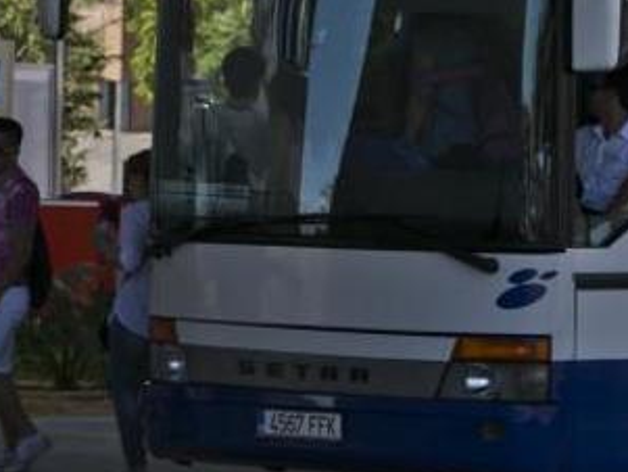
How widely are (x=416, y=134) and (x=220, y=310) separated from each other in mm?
1264

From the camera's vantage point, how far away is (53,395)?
83.2 ft

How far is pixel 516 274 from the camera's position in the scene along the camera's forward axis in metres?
15.7

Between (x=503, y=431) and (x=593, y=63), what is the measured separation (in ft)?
4.99

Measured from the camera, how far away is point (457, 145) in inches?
622

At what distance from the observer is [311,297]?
53.0 feet

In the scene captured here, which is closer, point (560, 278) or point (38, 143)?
point (560, 278)

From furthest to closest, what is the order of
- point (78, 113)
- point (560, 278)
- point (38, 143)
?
1. point (78, 113)
2. point (38, 143)
3. point (560, 278)

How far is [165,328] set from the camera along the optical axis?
16.8m

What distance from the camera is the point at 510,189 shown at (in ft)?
51.6

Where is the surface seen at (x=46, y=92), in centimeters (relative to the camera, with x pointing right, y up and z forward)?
(-218, 117, 3186)

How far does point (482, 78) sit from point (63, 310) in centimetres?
1096

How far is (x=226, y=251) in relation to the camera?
16391 millimetres

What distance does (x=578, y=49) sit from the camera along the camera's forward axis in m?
15.5

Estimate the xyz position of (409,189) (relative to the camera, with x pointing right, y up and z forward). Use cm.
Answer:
(39, 19, 1588)

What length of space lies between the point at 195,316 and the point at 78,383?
937 centimetres

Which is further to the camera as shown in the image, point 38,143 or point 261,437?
point 38,143

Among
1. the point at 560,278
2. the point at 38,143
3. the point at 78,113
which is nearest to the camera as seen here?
the point at 560,278

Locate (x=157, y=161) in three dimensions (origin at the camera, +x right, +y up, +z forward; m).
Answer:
(-0.67, 0.32, 16.75)

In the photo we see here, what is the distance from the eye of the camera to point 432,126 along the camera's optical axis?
51.9 ft

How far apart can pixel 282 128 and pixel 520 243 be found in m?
1.18

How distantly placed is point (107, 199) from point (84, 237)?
35.9ft
